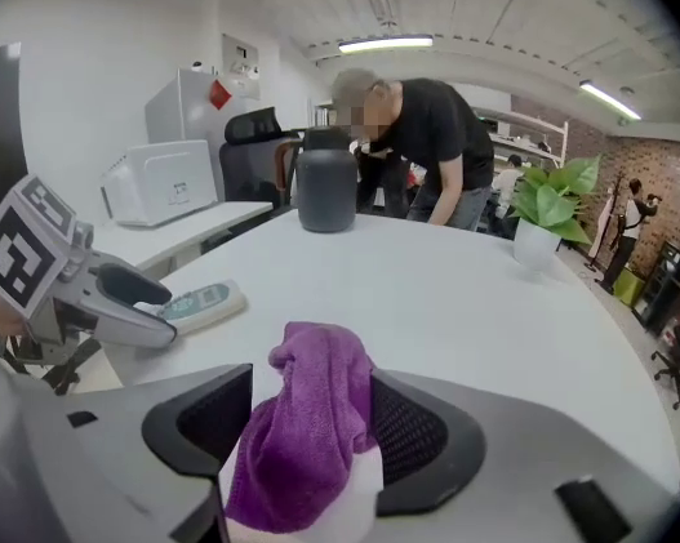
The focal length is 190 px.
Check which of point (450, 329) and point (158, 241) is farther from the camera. point (158, 241)
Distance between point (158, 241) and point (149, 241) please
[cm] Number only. 3.9
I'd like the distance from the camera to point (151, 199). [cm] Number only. 39.7
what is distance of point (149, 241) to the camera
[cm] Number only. 35.2
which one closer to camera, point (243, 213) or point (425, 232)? point (425, 232)
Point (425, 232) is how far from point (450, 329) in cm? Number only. 30.8
